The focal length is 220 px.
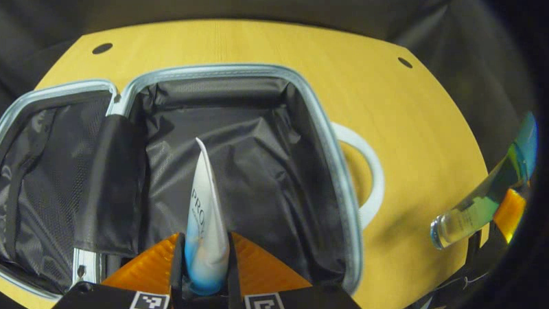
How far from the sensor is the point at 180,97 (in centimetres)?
24.9

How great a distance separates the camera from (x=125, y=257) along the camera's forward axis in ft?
0.468

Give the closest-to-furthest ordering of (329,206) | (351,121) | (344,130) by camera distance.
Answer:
(329,206) → (344,130) → (351,121)

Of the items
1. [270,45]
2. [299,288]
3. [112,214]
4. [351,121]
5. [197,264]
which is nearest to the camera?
[299,288]

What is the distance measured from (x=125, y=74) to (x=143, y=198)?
28.9cm

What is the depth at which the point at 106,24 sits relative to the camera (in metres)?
0.359

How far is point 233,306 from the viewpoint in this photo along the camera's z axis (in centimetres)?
6.3

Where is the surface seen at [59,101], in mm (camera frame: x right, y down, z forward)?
(-300, -89, 192)

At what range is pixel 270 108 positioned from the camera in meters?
0.294

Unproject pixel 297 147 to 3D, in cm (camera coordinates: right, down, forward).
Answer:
(2.8, -0.9, 26.2)

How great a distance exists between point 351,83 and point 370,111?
82 mm

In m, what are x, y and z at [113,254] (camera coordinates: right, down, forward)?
(-0.126, 0.100, 0.129)

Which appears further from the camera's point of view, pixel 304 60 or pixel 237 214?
pixel 304 60

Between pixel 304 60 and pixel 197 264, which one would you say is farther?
pixel 304 60

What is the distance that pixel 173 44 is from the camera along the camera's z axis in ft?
1.257

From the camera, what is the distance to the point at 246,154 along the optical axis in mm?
261

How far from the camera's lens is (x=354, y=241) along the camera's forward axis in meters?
0.169

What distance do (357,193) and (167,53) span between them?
0.444 metres

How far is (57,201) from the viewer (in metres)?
0.146

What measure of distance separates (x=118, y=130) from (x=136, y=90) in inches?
2.95

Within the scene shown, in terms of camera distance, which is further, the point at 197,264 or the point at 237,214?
the point at 237,214

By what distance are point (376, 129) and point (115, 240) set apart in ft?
1.332

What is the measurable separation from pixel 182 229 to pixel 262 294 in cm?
16.5
